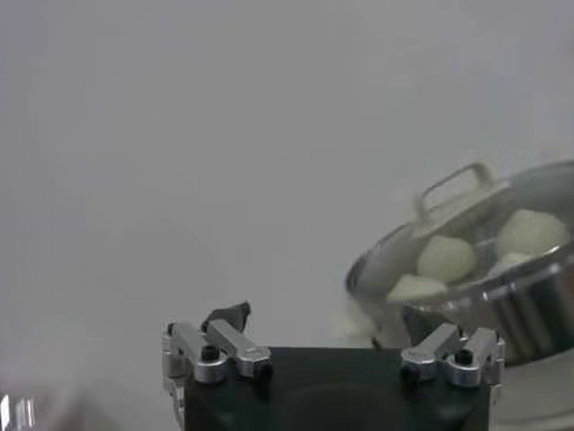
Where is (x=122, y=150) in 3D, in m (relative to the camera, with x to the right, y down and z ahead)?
(-0.271, -0.107, 0.654)

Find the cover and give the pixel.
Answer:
(485, 204)

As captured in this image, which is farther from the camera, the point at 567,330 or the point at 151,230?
the point at 151,230

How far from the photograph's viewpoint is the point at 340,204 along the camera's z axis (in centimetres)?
67.4

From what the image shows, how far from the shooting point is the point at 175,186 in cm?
66.0

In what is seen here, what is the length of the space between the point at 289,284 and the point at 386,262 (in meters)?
0.238

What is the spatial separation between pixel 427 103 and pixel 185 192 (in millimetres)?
451

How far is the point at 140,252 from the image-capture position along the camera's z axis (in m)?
0.664

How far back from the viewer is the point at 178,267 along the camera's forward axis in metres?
0.668

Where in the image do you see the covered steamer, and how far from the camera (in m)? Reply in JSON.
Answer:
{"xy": [545, 299], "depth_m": 0.301}

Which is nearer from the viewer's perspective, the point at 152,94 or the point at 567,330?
the point at 567,330

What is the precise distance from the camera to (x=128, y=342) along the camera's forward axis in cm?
67.1

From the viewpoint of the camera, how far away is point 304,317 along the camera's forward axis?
0.682 metres

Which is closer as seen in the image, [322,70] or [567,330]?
[567,330]

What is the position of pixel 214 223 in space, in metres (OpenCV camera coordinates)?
(-0.122, 0.013, 0.666)

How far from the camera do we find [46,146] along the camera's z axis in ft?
2.127

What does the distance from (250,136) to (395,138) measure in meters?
0.255

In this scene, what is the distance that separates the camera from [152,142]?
655 millimetres

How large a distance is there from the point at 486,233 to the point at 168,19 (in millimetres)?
592
